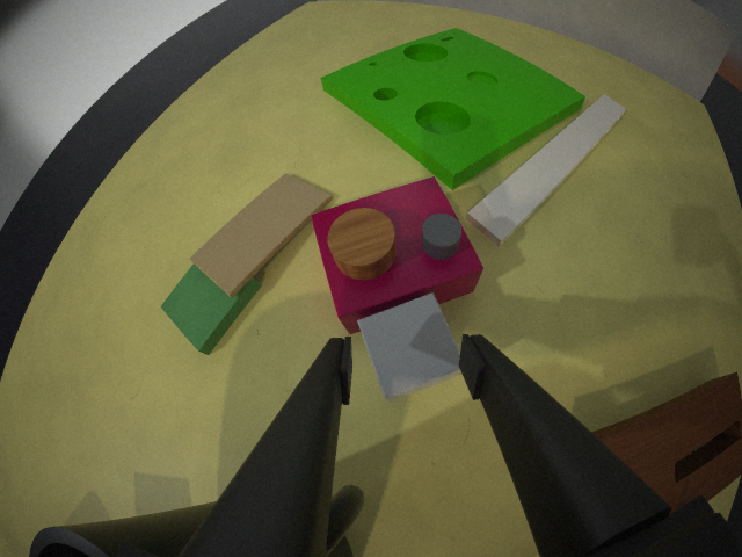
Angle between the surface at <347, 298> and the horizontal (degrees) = 0°
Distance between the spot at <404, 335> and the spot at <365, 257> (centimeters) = 3.7 centimetres
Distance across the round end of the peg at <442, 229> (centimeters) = 1.8 centimetres
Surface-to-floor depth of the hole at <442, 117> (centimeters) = 1.1 centimetres
